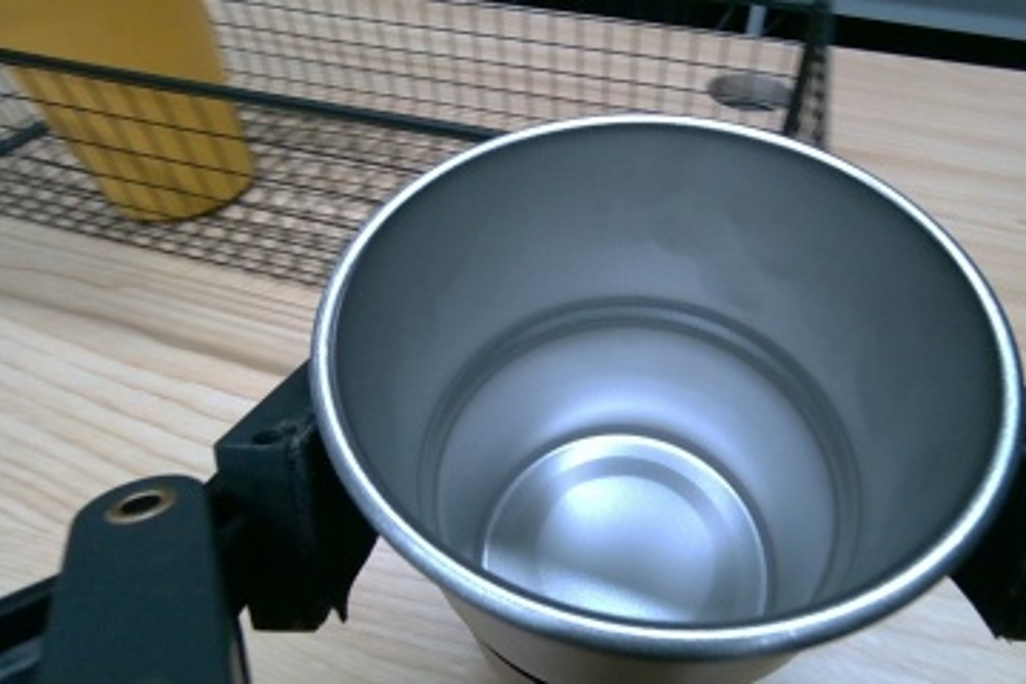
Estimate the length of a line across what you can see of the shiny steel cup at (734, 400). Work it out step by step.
True size ~ 7.0 cm
Edge pixels: (314, 400), (1018, 400)
Size in pixels = 1018 - 314 = 704 px
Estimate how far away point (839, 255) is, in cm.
8.7
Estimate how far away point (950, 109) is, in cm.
34.1
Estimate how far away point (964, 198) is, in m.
0.281
